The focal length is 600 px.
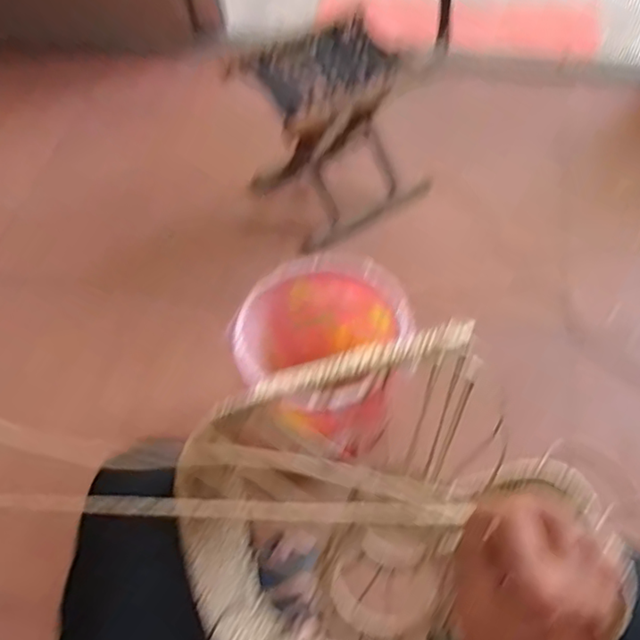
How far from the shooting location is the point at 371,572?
1.854ft

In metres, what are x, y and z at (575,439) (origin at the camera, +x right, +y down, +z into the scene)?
(0.437, 0.205, 0.962)

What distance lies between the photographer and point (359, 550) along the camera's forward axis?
1.861ft

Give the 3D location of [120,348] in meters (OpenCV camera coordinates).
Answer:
(-0.358, 0.059, 1.161)

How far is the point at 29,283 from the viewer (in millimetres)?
1229

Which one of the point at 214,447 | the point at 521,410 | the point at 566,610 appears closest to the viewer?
the point at 566,610

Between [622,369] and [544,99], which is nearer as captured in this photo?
[622,369]

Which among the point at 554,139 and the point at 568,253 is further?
the point at 554,139

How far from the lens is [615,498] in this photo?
891 mm

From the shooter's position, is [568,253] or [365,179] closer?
[568,253]

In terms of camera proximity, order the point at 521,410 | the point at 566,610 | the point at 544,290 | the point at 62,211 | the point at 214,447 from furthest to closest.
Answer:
1. the point at 62,211
2. the point at 544,290
3. the point at 521,410
4. the point at 214,447
5. the point at 566,610

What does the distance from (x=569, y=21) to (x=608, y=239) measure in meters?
1.18

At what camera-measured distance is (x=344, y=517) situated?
0.40 metres

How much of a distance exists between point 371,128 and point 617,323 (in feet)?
2.21

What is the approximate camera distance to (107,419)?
1098 millimetres

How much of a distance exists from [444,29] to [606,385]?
1.07 metres

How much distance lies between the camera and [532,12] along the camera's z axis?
1987 millimetres

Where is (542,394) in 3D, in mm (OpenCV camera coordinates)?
(395, 134, 1013)

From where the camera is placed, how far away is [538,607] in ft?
1.09

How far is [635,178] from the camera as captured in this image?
1.27 m

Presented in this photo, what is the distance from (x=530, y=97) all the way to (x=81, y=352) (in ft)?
3.94

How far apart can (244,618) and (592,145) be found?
4.175 ft

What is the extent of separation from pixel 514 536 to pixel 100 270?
3.466ft
